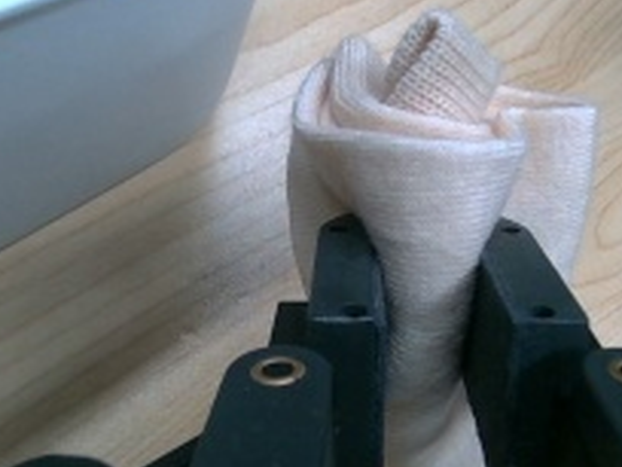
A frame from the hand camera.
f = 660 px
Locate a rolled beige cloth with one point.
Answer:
(440,154)
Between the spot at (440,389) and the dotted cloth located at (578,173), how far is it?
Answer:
Not in frame
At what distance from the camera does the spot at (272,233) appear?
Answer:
Roughly 0.173 m
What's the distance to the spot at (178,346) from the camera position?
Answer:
Roughly 0.154 m
